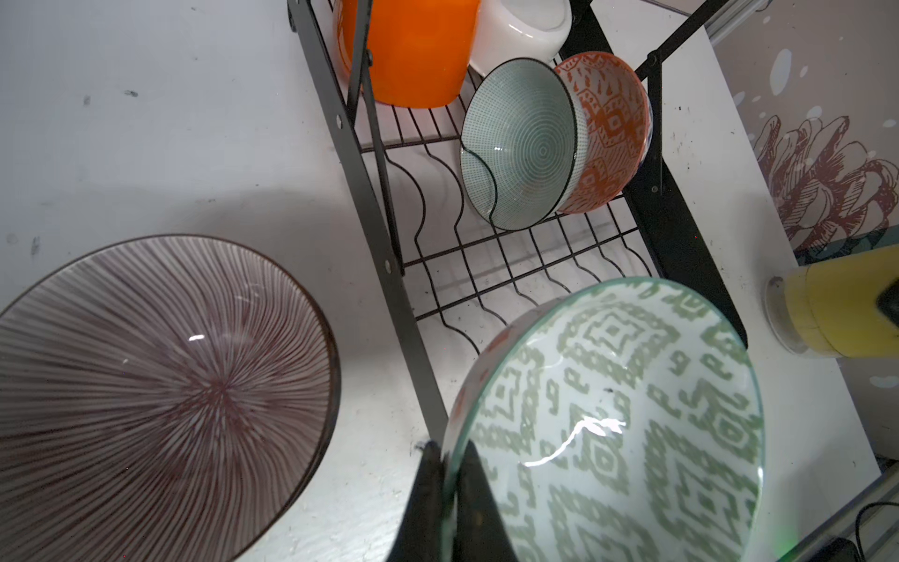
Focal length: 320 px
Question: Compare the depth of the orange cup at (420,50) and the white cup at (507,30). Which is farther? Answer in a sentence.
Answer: Of the orange cup at (420,50) and the white cup at (507,30), the more distant from the viewpoint is the white cup.

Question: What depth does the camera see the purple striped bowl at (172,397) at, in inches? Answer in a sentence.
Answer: The purple striped bowl at (172,397) is at a depth of 5.8 in.

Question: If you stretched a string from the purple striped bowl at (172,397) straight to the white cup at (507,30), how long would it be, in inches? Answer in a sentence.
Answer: Taking depth into account, the purple striped bowl at (172,397) and the white cup at (507,30) are 12.9 in apart.

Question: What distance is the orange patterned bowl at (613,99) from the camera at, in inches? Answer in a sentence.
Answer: The image puts the orange patterned bowl at (613,99) at a depth of 9.4 in.

